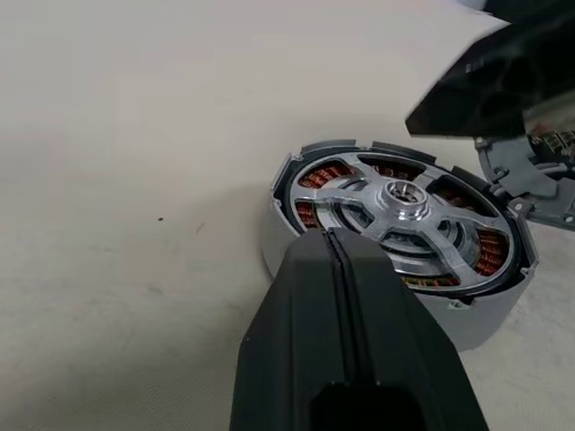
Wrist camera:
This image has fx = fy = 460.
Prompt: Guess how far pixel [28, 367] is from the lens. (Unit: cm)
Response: roughly 11.9 cm

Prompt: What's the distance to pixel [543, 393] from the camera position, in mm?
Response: roughly 143 mm

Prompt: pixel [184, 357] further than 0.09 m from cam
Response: yes

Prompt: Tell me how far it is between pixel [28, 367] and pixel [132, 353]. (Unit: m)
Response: roughly 0.026 m

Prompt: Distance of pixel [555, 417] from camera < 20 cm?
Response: yes

